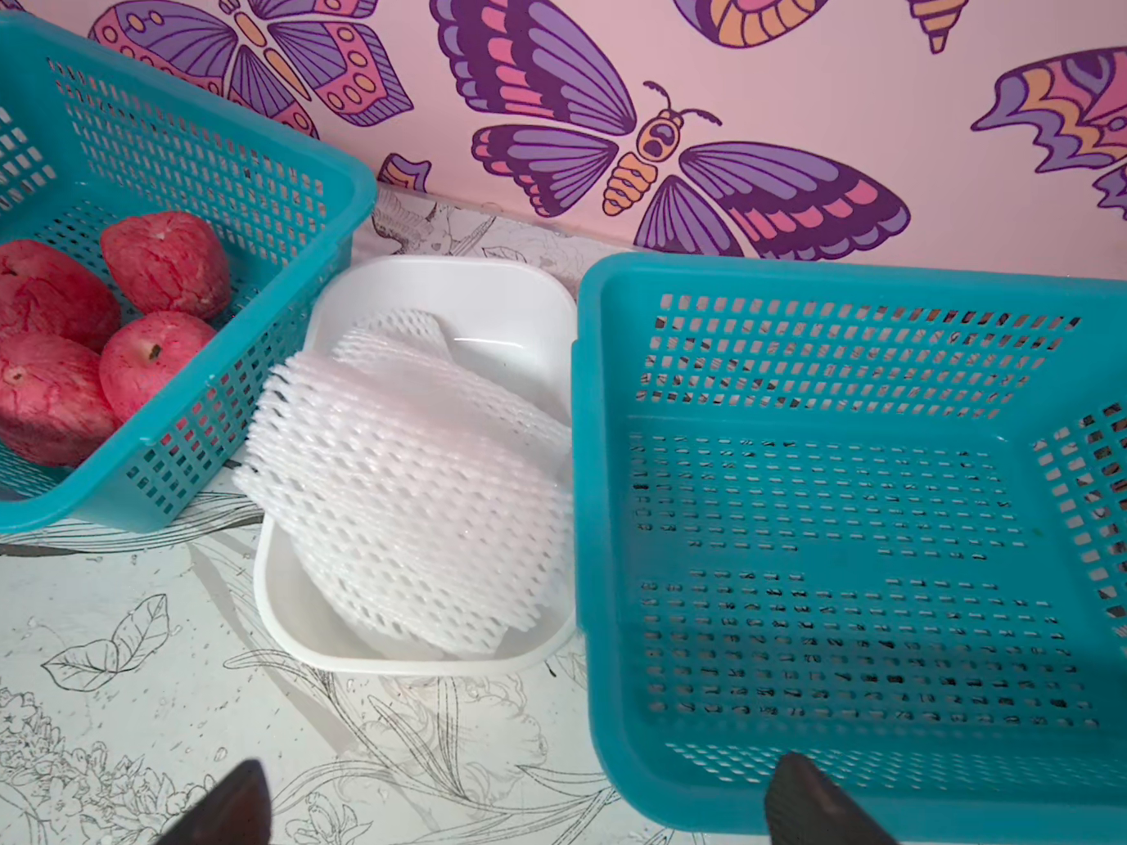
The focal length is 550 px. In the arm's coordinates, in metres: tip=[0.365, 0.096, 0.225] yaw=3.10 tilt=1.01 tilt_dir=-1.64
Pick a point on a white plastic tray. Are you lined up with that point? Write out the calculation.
White plastic tray: pixel (479, 291)
Spot straight below the gripper: (506, 821)
Error right in the picture ~ -0.025 m
Error up in the picture ~ 0.286 m
Picture right, in the arm's axes = (cos(yaw), sin(yaw)) = (cos(3.10), sin(3.10)) = (-0.999, 0.042)
Picture up, in the arm's axes = (-sin(yaw), cos(yaw)) = (-0.042, -0.999)
Move = error right * picture right + error up * picture up = -0.025 * (-0.999, 0.042) + 0.286 * (-0.042, -0.999) = (0.013, -0.287) m
Target = tip + move = (0.365, 0.096) + (0.013, -0.287) = (0.378, -0.191) m
Length of the move = sqrt(0.013**2 + (-0.287)**2) = 0.287 m
Lined up (within 0.02 m)? 0.287 >= 0.02, so no
